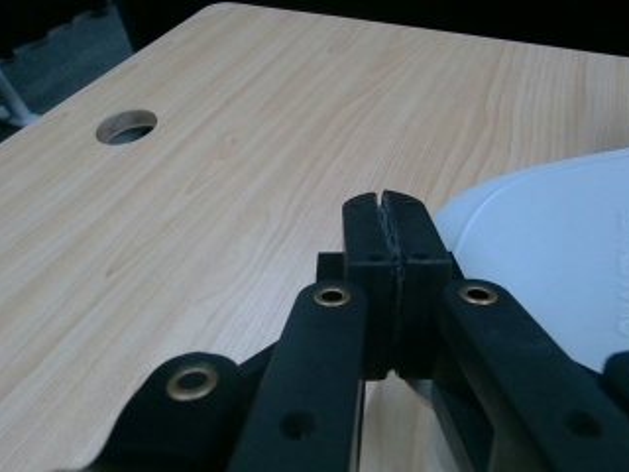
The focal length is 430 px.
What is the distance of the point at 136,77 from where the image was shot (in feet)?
1.40

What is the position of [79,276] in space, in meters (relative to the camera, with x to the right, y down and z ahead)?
(-0.140, 0.024, 0.267)

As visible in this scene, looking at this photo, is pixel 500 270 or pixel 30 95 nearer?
pixel 500 270

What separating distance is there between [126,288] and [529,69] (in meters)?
0.37

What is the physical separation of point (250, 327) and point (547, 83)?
324 millimetres

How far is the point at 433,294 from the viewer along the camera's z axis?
82 millimetres

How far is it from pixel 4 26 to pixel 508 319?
2.55 m

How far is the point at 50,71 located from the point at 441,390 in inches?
93.54

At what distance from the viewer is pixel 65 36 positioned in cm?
222.3

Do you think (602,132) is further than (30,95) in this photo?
No

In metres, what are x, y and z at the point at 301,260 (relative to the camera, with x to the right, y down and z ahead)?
(-0.007, 0.015, 0.256)

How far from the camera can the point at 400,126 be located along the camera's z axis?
334 mm

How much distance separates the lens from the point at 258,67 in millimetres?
417

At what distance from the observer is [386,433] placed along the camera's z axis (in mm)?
186

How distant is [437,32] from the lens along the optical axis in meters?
0.44

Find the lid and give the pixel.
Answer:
[622, 276]

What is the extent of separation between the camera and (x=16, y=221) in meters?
0.30

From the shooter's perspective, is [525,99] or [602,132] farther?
[525,99]
